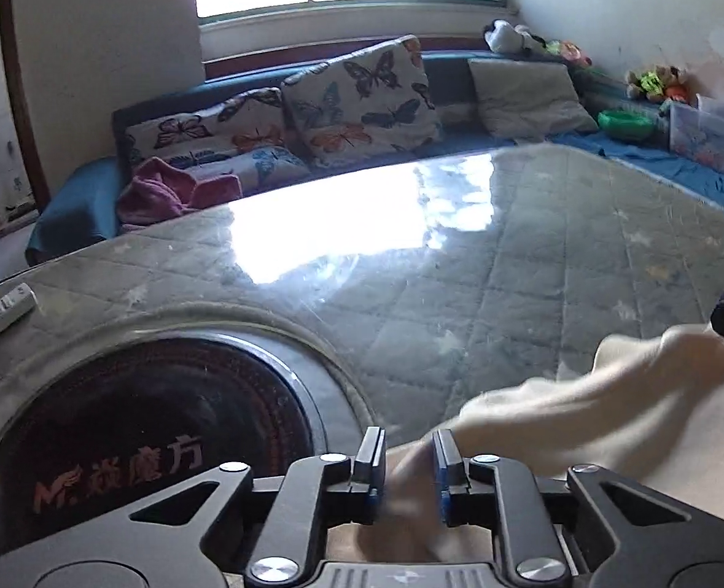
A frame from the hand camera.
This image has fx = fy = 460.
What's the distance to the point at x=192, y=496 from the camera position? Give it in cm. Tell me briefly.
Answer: The depth of the point at x=192, y=496 is 8.7 centimeters.
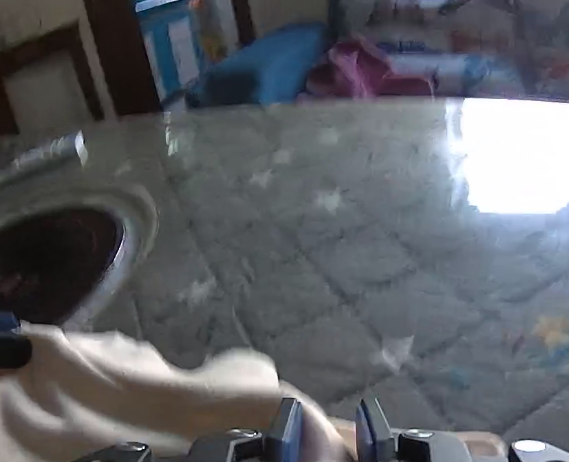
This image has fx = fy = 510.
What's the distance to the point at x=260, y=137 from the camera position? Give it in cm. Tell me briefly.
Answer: The depth of the point at x=260, y=137 is 50.4 centimeters.
